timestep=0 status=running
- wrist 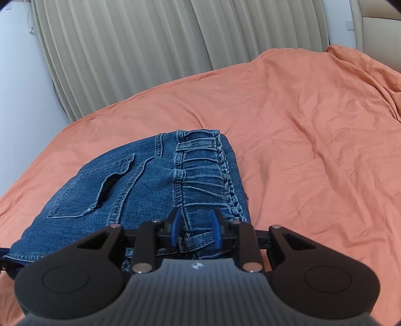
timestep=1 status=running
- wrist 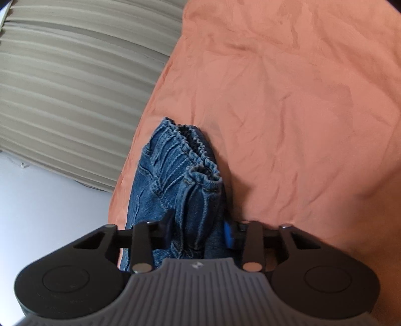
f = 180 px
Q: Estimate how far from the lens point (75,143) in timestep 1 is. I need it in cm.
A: 129.6
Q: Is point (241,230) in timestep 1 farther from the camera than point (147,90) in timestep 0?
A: No.
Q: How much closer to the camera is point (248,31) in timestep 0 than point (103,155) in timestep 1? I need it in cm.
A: 33.6
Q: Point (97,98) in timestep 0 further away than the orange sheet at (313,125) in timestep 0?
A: Yes.
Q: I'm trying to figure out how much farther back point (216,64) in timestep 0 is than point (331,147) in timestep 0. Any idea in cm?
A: 98.8
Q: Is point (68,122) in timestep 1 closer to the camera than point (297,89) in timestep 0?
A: No.
